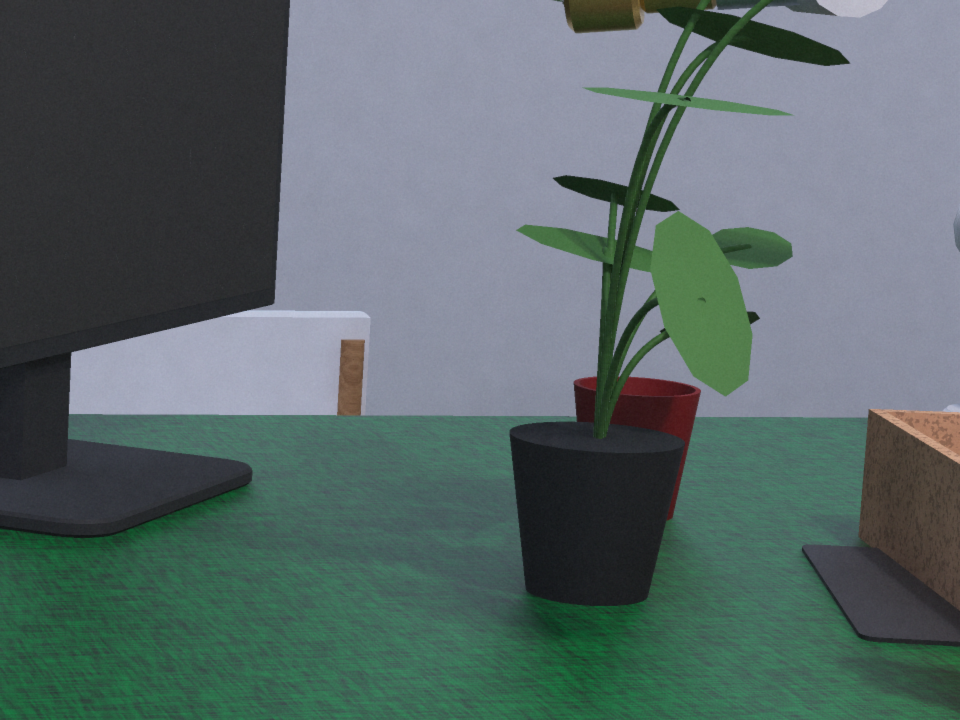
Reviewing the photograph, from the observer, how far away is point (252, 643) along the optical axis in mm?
1343

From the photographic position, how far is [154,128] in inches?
68.31

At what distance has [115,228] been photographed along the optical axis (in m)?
1.700

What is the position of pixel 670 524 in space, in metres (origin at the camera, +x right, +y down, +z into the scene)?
(0.110, 0.095, 1.684)

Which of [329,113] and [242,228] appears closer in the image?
[242,228]

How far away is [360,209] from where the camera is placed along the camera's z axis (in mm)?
4372

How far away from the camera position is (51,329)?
163.8 centimetres

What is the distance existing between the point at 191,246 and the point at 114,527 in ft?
0.958

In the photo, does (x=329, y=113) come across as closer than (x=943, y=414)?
No

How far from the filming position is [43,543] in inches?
60.19

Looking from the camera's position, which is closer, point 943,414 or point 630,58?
point 943,414

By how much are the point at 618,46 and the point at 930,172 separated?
605 millimetres

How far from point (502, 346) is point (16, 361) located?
290.9 cm

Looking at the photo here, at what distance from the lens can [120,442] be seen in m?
1.839

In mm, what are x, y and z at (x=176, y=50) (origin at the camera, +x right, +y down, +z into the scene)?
(-182, -186, 1752)

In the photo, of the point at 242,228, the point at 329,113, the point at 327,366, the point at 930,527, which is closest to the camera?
the point at 930,527

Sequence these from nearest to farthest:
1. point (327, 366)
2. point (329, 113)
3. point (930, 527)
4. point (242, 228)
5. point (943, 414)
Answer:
1. point (930, 527)
2. point (943, 414)
3. point (242, 228)
4. point (327, 366)
5. point (329, 113)

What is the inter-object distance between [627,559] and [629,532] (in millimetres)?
15

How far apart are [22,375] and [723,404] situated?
309.8 centimetres

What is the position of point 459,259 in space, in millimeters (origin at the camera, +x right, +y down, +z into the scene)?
(-31, -153, 4447)

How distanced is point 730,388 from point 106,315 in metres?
0.511

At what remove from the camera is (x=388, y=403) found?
4.438m

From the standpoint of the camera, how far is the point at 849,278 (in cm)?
472.0
